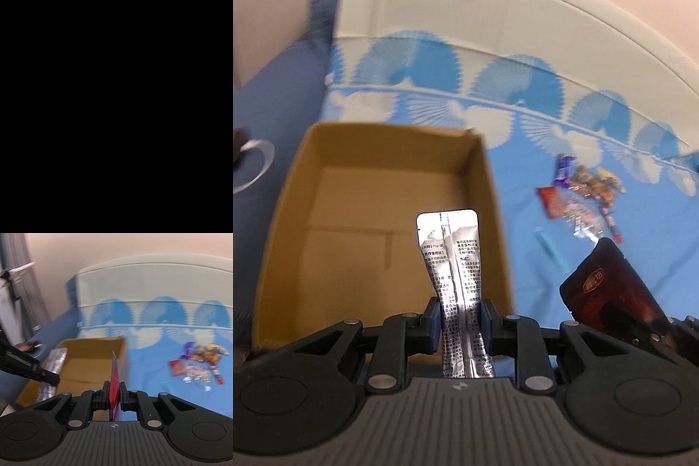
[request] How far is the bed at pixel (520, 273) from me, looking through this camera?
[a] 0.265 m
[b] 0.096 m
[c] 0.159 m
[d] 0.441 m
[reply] [d]
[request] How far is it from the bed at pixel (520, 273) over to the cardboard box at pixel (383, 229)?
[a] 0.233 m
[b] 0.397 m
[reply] [a]
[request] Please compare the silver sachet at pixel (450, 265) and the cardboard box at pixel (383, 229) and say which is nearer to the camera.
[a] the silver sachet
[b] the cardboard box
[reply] [a]
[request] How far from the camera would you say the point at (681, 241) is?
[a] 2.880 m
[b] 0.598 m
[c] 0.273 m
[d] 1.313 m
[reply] [b]
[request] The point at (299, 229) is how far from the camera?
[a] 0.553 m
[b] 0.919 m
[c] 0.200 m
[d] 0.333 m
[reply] [d]
